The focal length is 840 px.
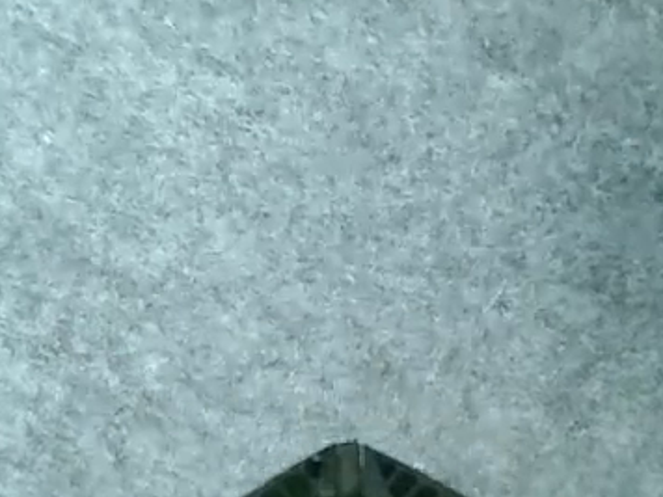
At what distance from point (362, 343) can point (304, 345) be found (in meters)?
0.02

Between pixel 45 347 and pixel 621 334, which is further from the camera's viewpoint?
pixel 45 347

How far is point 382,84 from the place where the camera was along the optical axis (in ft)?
0.69

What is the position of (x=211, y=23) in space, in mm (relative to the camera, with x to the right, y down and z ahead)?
(-29, -54, 215)

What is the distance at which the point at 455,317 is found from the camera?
0.703ft

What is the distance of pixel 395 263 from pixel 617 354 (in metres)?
0.06

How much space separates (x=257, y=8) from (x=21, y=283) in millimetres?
97

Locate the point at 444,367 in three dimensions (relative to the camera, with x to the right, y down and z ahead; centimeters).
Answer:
(2.9, 3.1, 21.7)

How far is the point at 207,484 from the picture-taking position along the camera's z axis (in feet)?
0.77

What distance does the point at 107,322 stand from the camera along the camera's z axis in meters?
0.23

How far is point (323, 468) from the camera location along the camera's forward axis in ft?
0.42

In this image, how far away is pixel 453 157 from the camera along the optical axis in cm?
20.9

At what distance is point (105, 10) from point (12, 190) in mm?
53

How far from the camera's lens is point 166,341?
23.0cm

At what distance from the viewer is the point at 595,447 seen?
213mm

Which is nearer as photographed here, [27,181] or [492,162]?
[492,162]

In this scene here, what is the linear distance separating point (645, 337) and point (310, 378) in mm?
88

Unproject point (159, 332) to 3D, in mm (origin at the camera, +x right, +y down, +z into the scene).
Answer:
(-46, 23, 230)

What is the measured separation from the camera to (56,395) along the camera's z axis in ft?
0.78

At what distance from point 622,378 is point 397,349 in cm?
5.9
